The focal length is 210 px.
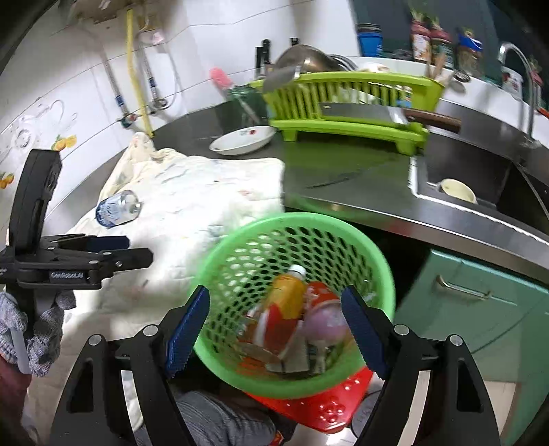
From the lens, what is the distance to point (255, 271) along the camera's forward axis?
0.391 metres

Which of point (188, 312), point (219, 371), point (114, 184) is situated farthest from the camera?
point (114, 184)

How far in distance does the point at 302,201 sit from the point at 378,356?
11.35 inches

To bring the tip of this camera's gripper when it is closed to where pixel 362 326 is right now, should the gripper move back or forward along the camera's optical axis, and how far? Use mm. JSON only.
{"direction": "back", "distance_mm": 46}

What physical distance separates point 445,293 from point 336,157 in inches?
13.66

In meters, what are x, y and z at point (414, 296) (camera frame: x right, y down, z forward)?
(0.270, 0.121, 0.328)

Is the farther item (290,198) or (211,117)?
(211,117)

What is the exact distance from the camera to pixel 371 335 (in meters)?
0.075

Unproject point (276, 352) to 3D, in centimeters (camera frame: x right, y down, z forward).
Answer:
(0.3, 15.9, 25.1)

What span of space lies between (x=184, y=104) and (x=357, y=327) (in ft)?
3.016

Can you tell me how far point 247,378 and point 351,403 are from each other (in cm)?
28.7

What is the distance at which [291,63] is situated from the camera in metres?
0.379

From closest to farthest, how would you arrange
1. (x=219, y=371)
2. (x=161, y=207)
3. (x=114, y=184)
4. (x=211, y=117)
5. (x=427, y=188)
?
1. (x=219, y=371)
2. (x=427, y=188)
3. (x=161, y=207)
4. (x=114, y=184)
5. (x=211, y=117)

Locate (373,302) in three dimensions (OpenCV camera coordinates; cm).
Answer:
(12.7, 8.8, 23.8)

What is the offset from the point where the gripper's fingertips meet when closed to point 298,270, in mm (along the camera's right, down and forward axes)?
(44, 33, 259)

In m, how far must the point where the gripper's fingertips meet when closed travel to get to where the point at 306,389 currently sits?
0.121

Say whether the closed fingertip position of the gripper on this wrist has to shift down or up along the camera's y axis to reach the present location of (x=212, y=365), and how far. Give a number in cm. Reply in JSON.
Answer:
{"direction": "down", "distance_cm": 10.7}

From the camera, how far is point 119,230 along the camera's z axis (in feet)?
1.191

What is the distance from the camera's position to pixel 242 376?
0.182 m

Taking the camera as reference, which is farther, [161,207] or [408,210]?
[161,207]

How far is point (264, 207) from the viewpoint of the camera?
1.141 feet

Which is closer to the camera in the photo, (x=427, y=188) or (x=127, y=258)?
(x=127, y=258)

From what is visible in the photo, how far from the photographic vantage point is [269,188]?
34.0 centimetres

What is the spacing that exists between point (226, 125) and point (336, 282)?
648mm

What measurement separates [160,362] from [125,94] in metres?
0.803

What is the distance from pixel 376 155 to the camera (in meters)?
0.387

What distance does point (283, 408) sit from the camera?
32.0 cm
